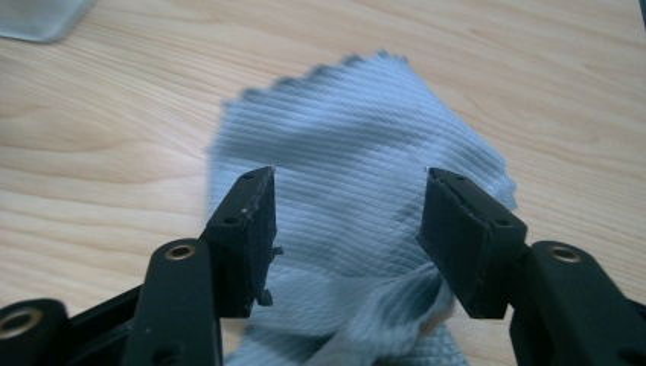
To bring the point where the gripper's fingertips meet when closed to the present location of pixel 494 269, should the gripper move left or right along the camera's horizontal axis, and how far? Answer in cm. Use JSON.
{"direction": "right", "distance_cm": 2.9}

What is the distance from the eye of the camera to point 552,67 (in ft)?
0.69

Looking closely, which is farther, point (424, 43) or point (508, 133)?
point (424, 43)

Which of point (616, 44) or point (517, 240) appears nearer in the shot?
point (517, 240)

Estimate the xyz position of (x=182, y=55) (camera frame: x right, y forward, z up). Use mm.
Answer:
(-81, 191, 74)

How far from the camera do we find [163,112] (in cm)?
17.1

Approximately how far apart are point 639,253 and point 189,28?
10.59 inches

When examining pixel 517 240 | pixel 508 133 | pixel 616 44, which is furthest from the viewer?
pixel 616 44

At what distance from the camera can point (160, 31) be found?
0.20 m

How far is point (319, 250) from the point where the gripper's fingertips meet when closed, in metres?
0.02

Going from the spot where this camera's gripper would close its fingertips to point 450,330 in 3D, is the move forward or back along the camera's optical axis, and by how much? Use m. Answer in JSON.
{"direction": "forward", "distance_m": 0.021}

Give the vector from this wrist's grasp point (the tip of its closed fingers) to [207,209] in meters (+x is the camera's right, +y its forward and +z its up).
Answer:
(-0.059, 0.033, -0.003)

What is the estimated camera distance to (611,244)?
15.7 centimetres

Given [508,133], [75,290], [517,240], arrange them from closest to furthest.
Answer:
[517,240] < [75,290] < [508,133]

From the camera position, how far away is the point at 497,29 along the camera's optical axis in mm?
225

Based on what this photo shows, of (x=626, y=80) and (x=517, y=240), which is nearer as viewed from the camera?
(x=517, y=240)

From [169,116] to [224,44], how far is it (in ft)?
0.20

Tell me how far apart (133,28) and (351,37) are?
13.3 centimetres

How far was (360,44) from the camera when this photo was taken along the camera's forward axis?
20.7 centimetres

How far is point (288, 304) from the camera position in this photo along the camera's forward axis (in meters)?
0.11

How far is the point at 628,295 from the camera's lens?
0.15 metres

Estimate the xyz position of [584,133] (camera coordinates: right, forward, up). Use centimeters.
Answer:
(15.1, 18.8, 2.9)

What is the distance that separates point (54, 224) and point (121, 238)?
3.0 cm

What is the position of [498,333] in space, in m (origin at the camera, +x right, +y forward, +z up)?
(0.073, 0.135, -0.062)

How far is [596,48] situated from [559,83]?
0.05m

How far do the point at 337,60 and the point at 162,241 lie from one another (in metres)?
0.14

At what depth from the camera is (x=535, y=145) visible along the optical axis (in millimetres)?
181
